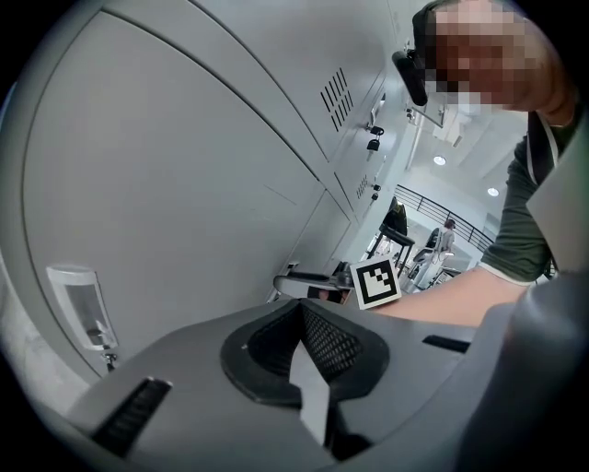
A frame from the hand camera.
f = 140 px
Question: Could you check if the spot at pixel (320, 351) is closer to the camera than 39 mm? Write 1 for yes and 0 for no.
Answer: 0

Question: How far does the camera sit from the spot at pixel (349, 277) (mm)? A rough figure will do. Tell me briefly.
Answer: I'd say 207 mm.

Question: I'm checking: the spot at pixel (288, 164) further than 90 mm from the camera? Write 1 for yes and 0 for no.
Answer: 1

Question: depth of the spot at pixel (357, 132) relative to the spot at pixel (183, 135), how much more
(in mm) A rough figure will do. Tell me briefly.
Answer: The spot at pixel (357, 132) is farther by 136 mm.

